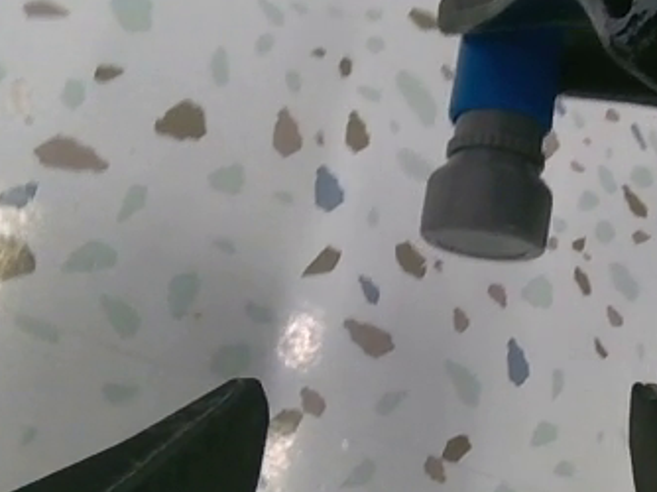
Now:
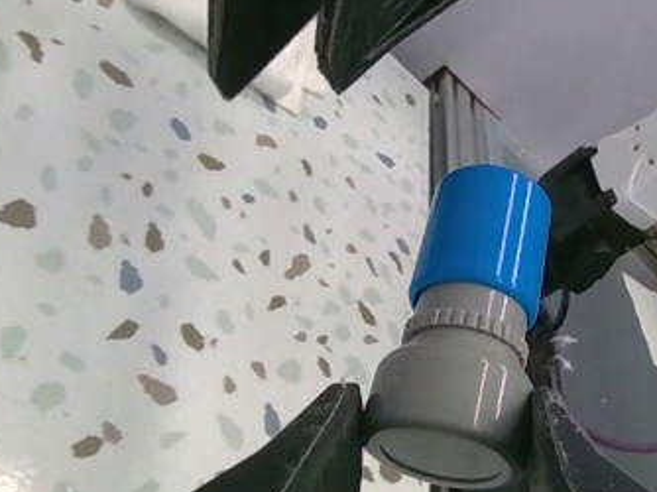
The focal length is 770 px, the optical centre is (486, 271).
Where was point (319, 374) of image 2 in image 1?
[575, 292]
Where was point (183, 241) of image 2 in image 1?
[395, 130]
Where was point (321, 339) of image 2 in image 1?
[577, 244]
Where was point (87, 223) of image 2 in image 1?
[273, 123]
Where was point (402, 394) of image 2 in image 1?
moved
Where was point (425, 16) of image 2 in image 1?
moved
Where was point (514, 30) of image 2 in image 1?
out of view
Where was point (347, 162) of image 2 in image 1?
out of view
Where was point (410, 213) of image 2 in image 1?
out of view
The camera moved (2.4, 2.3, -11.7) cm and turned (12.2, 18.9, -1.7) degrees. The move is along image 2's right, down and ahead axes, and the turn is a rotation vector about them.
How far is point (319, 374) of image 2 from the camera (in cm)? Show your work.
Match in image 1: (575, 292)
Lens distortion: small
Corrected for the turn = (575, 292) rotated by (-12.2, -18.9, 1.7) degrees = (313, 462)
Shift in y = 462 - 374 = 88 px
Pixels from centre = 462 - 271 = 191 px
Depth = (focal length * move down - pixels from centre * move ahead) / shift = (770 * 2.3 - 191 * (-11.7)) / 88 = (1771 - (-2234.7)) / 88 = 4005.7 / 88 = 45.5 cm
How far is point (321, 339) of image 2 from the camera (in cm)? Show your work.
Match in image 1: (577, 244)
Lens distortion: small
Corrected for the turn = (577, 244) rotated by (-12.2, -18.9, 1.7) degrees = (317, 411)
Shift in y = 411 - 339 = 72 px
Pixels from centre = 411 - 271 = 140 px
Depth = (focal length * move down - pixels from centre * move ahead) / shift = (770 * 2.3 - 140 * (-11.7)) / 72 = (1771 - (-1638)) / 72 = 3409 / 72 = 47.3 cm
